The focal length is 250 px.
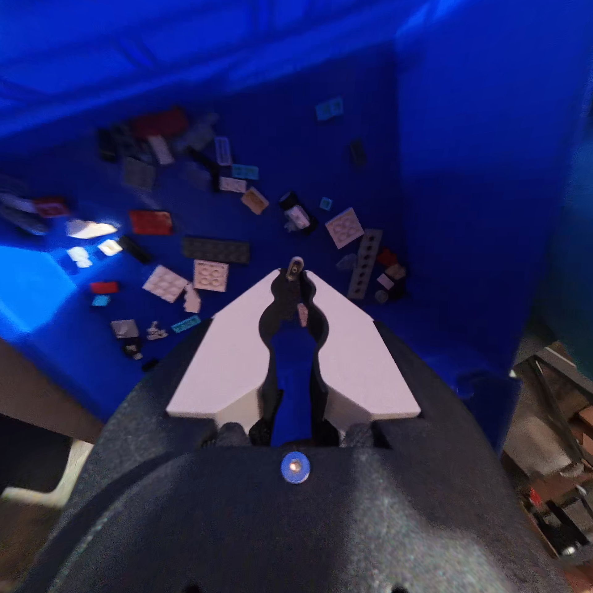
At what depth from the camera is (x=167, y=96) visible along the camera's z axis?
13.1 centimetres

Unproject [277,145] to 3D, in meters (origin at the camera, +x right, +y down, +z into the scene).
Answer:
(-0.012, -0.099, 0.164)

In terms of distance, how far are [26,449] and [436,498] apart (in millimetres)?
537

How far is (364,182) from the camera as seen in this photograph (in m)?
0.184

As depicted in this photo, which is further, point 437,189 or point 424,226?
point 424,226

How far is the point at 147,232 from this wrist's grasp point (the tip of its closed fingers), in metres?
0.109

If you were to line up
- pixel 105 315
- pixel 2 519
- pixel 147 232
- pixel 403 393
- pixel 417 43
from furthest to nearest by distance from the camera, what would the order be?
pixel 2 519
pixel 105 315
pixel 147 232
pixel 417 43
pixel 403 393

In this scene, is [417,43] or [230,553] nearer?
[230,553]

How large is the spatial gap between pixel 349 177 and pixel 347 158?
12 millimetres

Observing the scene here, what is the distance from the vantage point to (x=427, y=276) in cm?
19.9

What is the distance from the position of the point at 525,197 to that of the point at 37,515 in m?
2.741

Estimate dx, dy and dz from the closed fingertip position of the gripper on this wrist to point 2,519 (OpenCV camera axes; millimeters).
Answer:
(-1833, 1403, 1397)

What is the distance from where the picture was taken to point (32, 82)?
0.088 meters

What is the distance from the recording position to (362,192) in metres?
0.187

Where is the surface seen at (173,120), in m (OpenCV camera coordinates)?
(-0.071, -0.101, 0.144)

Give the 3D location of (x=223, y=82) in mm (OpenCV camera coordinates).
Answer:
(-39, -115, 134)

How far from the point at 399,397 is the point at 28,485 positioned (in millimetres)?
579

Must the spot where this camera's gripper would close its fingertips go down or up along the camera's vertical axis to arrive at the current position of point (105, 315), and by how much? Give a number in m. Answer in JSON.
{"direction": "down", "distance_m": 0.030}

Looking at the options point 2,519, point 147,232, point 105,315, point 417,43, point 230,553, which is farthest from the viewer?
point 2,519

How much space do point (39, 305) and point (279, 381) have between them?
0.167 metres

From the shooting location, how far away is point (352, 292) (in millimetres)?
225

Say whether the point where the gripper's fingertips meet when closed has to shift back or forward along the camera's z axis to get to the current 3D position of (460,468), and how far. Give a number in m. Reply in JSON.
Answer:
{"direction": "back", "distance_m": 0.098}

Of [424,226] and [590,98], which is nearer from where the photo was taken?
[590,98]

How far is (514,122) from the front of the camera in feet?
0.350

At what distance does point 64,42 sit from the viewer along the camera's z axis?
0.075 m

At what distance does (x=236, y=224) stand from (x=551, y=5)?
171mm

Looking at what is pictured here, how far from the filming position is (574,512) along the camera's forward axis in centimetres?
282.0
